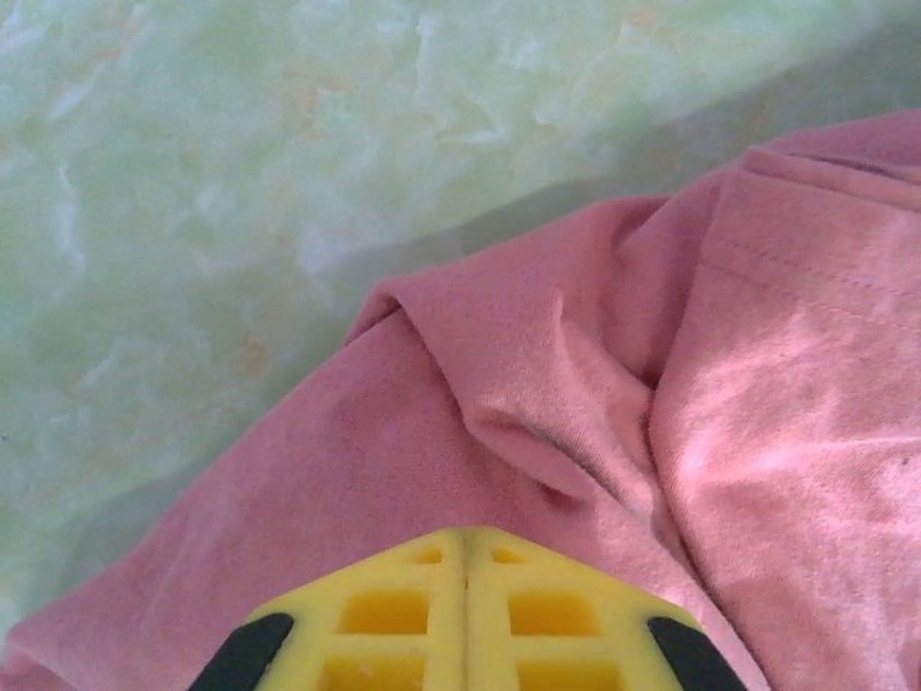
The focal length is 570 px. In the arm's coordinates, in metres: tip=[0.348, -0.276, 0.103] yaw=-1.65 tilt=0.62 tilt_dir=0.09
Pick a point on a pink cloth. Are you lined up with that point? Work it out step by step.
Pink cloth: pixel (659, 387)
Where the gripper would land if it went straight down: (492, 481)
Offset right in the image ~ 0.042 m
Offset up in the image ~ 0.024 m
Image right, in the arm's axes = (cos(yaw), sin(yaw)) = (cos(-1.65), sin(-1.65)) = (-0.079, -0.997)
Image up, in the arm's axes = (-sin(yaw), cos(yaw)) = (0.997, -0.079)
Move = offset right * image right + offset up * image up = 0.042 * (-0.079, -0.997) + 0.024 * (0.997, -0.079) = (0.021, -0.044) m
Target = tip + move = (0.348, -0.276) + (0.021, -0.044) = (0.369, -0.320) m
Distance to move = sqrt(0.021**2 + (-0.044)**2) = 0.049 m
Lined up (within 0.02 m)? 0.049 >= 0.02, so no
